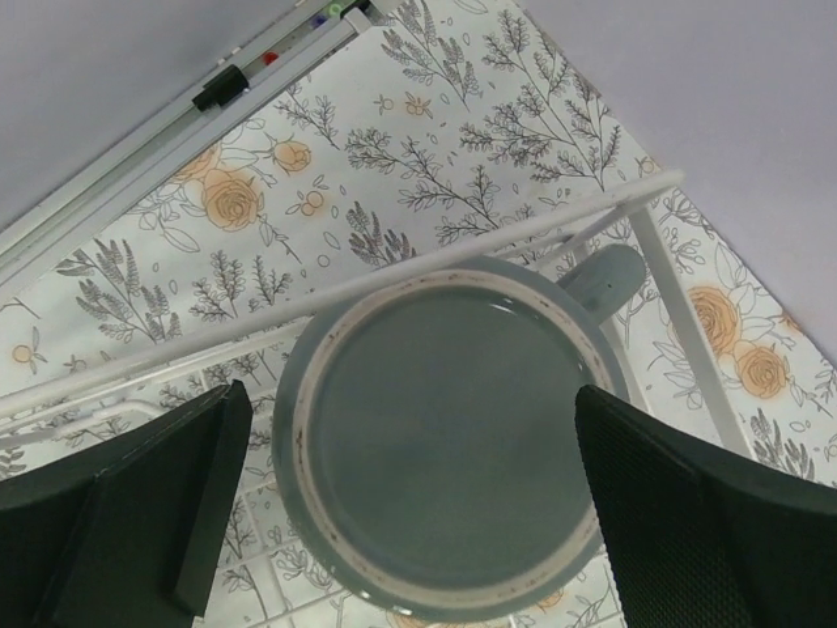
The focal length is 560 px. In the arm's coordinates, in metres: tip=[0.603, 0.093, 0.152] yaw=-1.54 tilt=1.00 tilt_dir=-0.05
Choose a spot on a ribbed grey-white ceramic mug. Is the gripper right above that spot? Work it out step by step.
Ribbed grey-white ceramic mug: pixel (432, 480)
Spot straight below the gripper: (407, 390)
Gap right in the picture ≈ 0.006 m
Gap up in the picture ≈ -0.024 m
Picture right, in the arm's axes = (cos(yaw), sin(yaw)) = (cos(-1.54), sin(-1.54)) = (0.031, -1.000)
Picture up, in the arm's axes = (-sin(yaw), cos(yaw)) = (1.000, 0.031)
Move = gap right × picture right + gap up × picture up = 0.006 × (0.031, -1.000) + (-0.024) × (1.000, 0.031) = (-0.024, -0.007) m
New position = tip + move = (0.603, 0.093) + (-0.024, -0.007) = (0.579, 0.086) m
Length of the move = √((-0.024)² + (-0.007)²) = 0.025 m
Lined up (within 0.02 m)? 0.025 ≥ 0.02, so no
